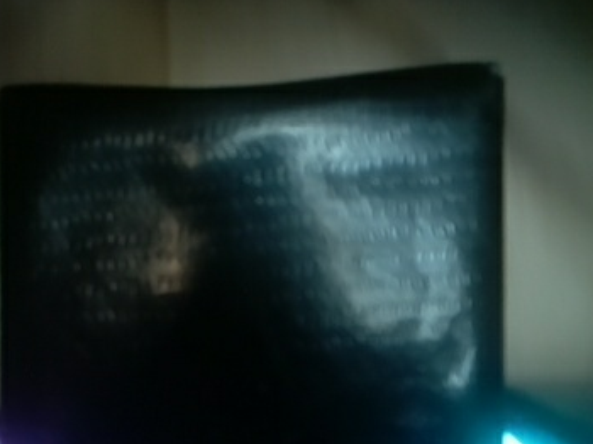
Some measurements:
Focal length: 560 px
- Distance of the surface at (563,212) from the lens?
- 9.0 centimetres.
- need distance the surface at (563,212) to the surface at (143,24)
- 7.1 centimetres.
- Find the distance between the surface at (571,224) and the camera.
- 8.9 centimetres.
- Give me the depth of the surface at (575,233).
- 8.9 centimetres.
